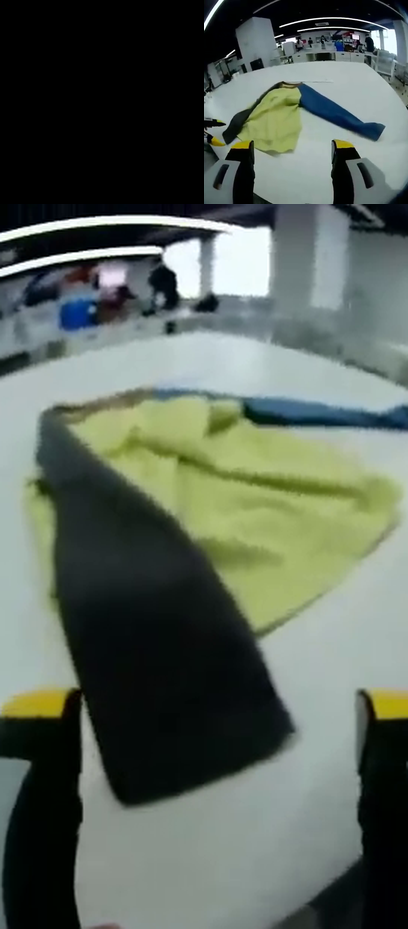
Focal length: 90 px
Measured point to point, the dark grey sleeve at pixel 239,121 and the blue sleeve at pixel 339,114 are 14.4 inches apart.
Between the white table at pixel 358,81 and the blue sleeve at pixel 339,114, the lens is nearest to the blue sleeve.
Seen from the camera, the dark grey sleeve at pixel 239,121 lies at a depth of 10.8 inches.
The point at 245,47 and the point at 221,88 differ in depth, and the closer of them is the point at 221,88.
Between the point at 288,160 and the point at 332,93, the more distant from the lens is the point at 332,93.
The camera is separated from the point at 330,41 by 75.4 inches.
